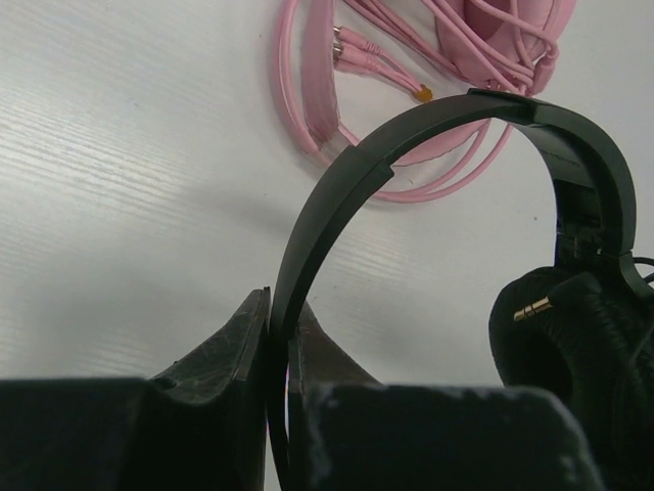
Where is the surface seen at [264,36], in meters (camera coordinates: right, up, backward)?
(-0.041, 0.134, -0.283)

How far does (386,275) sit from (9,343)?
24.5 centimetres

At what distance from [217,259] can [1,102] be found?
0.14 m

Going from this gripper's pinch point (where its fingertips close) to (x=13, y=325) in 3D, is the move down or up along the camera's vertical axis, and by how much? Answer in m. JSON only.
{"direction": "down", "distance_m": 0.025}

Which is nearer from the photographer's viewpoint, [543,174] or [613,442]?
[613,442]

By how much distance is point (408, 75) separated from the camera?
1.086 feet

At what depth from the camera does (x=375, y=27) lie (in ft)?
1.06

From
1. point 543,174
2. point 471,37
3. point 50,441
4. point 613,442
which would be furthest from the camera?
point 543,174

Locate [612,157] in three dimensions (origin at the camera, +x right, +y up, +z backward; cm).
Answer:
(7.7, 2.4, -12.4)

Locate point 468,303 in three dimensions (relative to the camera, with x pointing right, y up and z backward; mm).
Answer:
(119, -49, -382)

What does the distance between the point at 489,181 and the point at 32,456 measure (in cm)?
39.8

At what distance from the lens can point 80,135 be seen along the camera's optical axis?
23.6cm

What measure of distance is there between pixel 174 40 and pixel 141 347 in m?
0.18

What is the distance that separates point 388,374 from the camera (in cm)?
34.5

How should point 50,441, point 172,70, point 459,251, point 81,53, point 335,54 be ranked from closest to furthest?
point 50,441 → point 81,53 → point 172,70 → point 335,54 → point 459,251

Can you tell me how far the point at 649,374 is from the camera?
0.422 feet

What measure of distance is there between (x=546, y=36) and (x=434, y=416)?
31.0cm

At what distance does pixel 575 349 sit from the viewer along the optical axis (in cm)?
14.5

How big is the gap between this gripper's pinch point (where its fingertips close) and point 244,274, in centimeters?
14.2

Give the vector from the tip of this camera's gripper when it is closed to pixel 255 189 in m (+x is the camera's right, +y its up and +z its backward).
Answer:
(-0.032, 0.054, -0.138)

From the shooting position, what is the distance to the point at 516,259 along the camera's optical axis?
408 millimetres

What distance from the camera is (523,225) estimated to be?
411 millimetres

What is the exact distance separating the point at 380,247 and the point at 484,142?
0.447ft

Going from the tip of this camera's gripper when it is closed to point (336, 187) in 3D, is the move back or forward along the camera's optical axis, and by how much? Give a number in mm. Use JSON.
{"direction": "back", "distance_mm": 44}

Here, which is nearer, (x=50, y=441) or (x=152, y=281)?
(x=50, y=441)

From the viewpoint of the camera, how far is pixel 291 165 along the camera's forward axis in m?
0.30

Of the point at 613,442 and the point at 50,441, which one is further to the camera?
the point at 613,442
